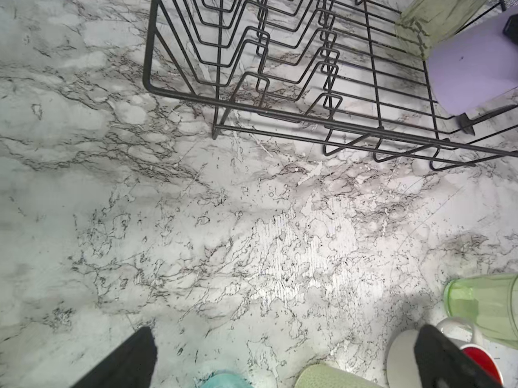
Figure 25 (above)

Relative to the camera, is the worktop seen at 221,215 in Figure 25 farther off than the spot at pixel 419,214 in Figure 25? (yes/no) no
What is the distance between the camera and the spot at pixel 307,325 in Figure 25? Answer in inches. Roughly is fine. 11 inches
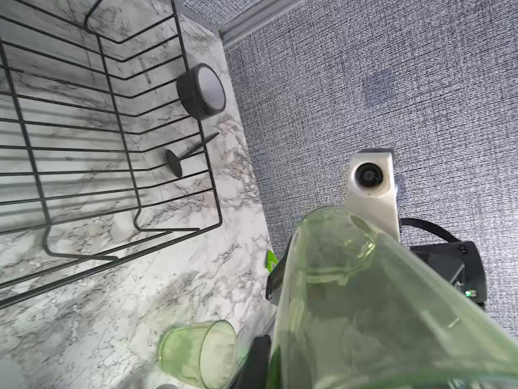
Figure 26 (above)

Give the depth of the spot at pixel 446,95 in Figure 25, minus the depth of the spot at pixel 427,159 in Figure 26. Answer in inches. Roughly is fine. -11 inches
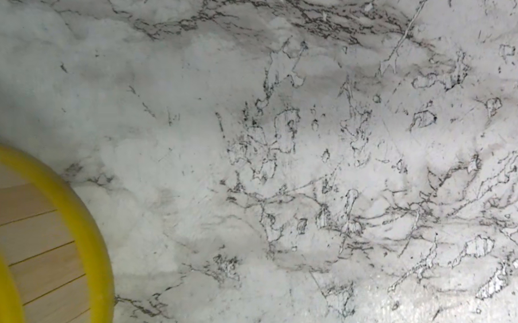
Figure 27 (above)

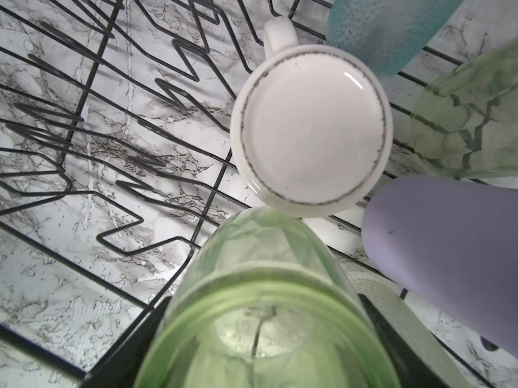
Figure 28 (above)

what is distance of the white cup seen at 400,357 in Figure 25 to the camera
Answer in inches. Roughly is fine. 11 inches
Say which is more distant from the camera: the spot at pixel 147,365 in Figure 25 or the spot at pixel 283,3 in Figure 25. the spot at pixel 283,3 in Figure 25
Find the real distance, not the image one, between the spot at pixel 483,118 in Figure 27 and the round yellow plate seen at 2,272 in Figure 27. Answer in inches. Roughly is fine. 9 inches
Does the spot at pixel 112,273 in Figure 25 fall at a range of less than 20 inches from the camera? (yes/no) yes
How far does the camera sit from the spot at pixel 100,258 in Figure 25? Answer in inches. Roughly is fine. 10 inches
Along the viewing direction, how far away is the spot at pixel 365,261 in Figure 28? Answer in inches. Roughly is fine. 8 inches
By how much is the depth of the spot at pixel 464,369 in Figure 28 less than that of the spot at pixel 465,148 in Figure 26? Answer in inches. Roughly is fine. 14 inches
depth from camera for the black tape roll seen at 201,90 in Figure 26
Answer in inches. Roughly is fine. 19 inches
